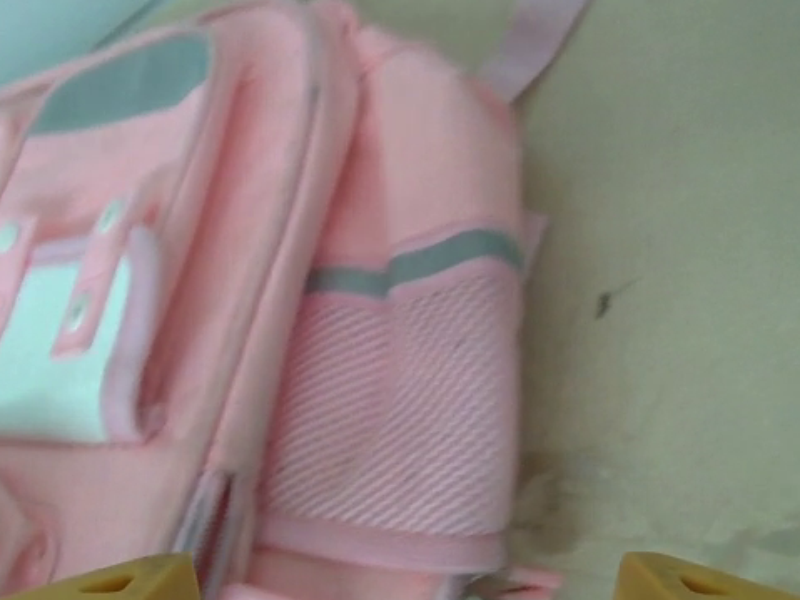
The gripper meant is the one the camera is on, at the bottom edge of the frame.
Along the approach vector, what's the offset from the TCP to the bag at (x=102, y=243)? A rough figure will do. 13 cm
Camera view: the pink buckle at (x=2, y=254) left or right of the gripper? Left
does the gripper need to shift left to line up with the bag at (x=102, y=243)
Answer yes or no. Yes
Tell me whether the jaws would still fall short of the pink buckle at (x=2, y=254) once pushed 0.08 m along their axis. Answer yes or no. Yes
